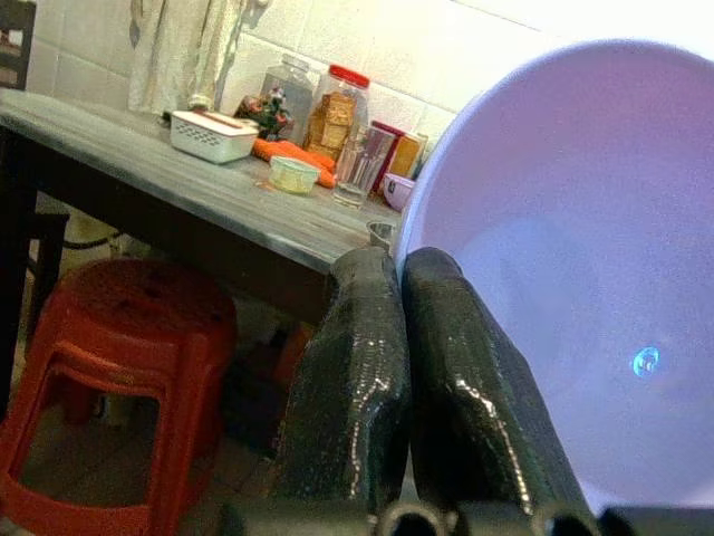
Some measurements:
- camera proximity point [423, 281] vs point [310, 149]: Point [423, 281].
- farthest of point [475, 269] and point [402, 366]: Point [475, 269].
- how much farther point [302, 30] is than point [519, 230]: 101.7 cm.
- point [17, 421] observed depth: 73.9 cm.
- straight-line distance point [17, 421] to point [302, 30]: 103.3 cm.
